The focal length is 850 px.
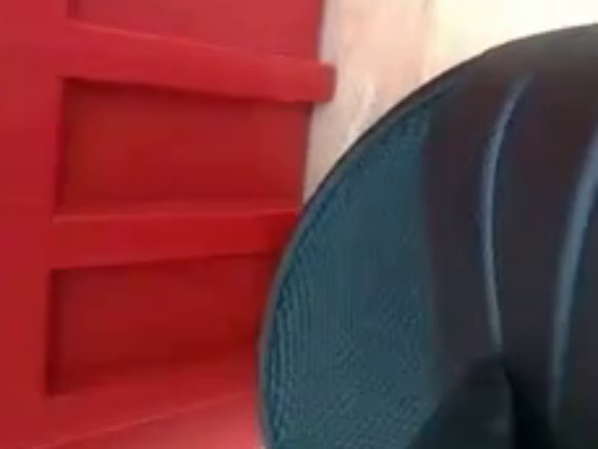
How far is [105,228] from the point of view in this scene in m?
0.157

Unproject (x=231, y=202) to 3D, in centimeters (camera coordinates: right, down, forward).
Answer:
(-1.3, -0.4, 17.9)

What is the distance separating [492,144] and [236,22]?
2.81 inches

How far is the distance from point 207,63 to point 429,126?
48mm

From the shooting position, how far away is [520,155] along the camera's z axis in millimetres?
109

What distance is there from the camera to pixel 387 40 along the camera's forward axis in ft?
0.591

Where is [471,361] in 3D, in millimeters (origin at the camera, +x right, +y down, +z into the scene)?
(23, 19, 112)

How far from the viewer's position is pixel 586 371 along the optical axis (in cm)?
8.2

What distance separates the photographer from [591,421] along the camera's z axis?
78 millimetres

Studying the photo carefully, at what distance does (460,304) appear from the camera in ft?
0.386

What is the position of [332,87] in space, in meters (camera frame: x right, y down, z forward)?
(0.008, -0.030, 0.190)

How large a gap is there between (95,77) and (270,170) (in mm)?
48

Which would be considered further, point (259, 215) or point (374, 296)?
point (259, 215)

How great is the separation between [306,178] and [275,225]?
0.057 ft

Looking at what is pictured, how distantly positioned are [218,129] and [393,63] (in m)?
0.039

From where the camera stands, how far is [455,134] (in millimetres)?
130

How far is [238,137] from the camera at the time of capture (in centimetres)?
17.8

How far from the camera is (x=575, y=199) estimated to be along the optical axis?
9.4cm
